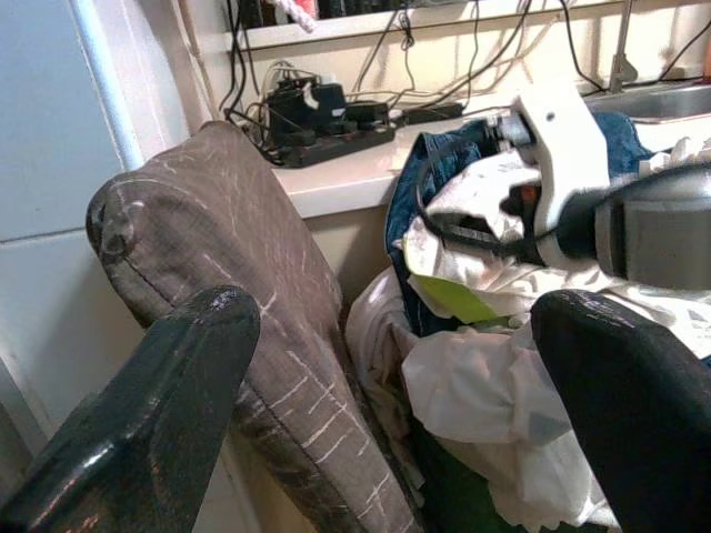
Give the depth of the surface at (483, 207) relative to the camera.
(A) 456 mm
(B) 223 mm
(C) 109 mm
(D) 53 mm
A

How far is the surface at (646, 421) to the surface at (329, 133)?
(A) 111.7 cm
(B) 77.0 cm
B

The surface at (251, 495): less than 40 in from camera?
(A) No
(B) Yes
B

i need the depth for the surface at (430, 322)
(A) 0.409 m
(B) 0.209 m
A

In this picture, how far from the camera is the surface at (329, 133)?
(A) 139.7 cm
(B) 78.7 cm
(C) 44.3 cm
B

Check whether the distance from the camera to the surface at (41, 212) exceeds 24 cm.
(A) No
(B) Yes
B

